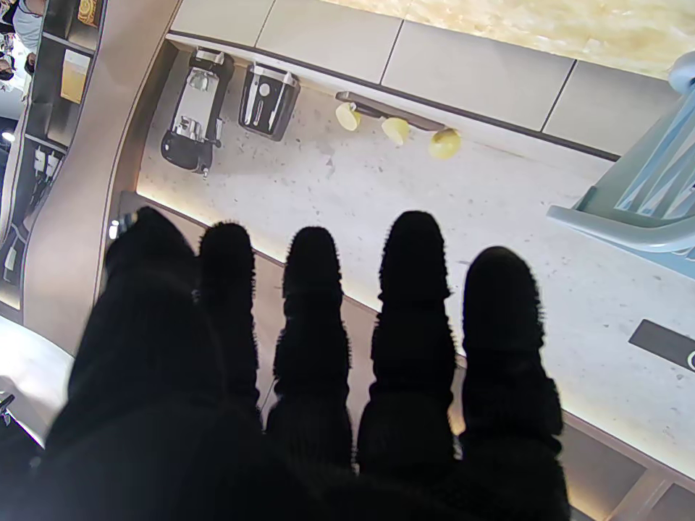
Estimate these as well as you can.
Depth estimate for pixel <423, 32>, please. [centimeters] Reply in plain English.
58.7 cm.
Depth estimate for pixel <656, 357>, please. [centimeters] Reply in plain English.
51.6 cm.
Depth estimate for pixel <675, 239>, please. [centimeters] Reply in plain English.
25.5 cm.
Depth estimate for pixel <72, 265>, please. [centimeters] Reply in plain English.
88.4 cm.
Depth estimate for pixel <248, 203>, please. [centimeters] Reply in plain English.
71.0 cm.
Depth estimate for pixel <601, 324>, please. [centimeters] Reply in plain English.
53.7 cm.
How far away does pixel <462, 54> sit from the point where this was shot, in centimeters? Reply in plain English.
About 57.2 cm.
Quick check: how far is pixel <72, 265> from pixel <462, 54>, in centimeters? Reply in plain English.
That's roughly 90.8 cm.
